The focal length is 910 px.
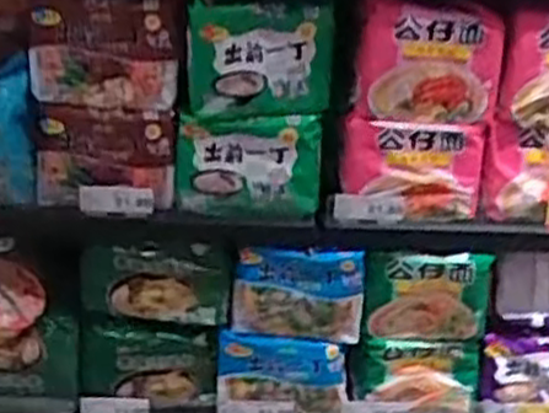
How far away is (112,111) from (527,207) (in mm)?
534

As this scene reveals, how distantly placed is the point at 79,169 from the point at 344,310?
0.380 m

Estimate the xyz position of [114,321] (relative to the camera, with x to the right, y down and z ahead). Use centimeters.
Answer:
(-20.8, 14.9, 118.9)

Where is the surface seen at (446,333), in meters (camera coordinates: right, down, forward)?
(0.229, 0.169, 1.218)

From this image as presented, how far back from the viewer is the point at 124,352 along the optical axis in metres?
1.205

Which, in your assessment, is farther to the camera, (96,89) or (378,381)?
(378,381)

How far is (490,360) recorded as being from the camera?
48.81 inches

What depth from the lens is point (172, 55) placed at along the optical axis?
43.08 inches

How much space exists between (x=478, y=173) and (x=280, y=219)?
253 mm

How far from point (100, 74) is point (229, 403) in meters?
0.462

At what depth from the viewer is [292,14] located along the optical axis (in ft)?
3.507

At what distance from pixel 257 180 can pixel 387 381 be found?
33.9cm

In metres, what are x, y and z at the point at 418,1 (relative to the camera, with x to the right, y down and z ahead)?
(0.163, -0.232, 1.035)

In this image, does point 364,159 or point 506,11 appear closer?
point 506,11

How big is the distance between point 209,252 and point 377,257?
0.211 meters

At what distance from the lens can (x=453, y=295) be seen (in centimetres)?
118.9

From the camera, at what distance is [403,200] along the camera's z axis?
113.6cm

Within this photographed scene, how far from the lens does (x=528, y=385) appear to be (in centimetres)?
125.5

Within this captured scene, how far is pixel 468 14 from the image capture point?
1047 millimetres

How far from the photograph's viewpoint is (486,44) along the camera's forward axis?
1069mm
